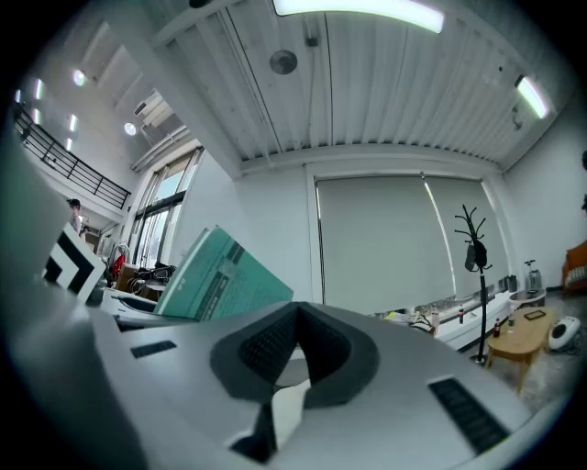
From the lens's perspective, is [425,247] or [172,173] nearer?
[425,247]

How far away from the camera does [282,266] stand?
4.905 ft

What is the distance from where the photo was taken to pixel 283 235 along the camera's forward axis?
1.606 m

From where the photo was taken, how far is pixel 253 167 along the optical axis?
1908 millimetres

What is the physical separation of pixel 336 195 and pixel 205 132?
183.7 centimetres

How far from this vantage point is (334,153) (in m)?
1.722

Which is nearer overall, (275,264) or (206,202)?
(275,264)

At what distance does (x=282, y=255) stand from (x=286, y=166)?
4.237 ft

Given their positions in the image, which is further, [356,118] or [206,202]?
[206,202]

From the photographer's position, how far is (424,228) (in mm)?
1472

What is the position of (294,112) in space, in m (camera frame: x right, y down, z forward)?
(-0.028, -1.447, 1.323)

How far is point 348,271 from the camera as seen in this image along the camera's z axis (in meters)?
1.520

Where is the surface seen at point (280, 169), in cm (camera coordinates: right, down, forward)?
(-25.3, -97.8, 194.2)

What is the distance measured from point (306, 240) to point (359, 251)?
0.645 metres

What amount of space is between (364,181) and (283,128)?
4.359 ft

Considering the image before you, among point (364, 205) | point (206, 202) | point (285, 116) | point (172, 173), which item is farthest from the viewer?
point (172, 173)

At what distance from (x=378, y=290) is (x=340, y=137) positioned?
203.5cm

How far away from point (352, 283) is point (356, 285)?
0.173ft

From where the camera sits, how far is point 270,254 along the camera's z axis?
5.122 ft

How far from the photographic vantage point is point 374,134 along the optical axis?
1.550 meters

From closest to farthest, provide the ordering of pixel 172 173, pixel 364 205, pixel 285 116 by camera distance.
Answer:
pixel 285 116
pixel 364 205
pixel 172 173

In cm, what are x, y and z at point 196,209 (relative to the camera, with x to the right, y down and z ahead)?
(-171.8, -43.2, 205.0)

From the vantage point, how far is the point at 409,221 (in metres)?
1.541
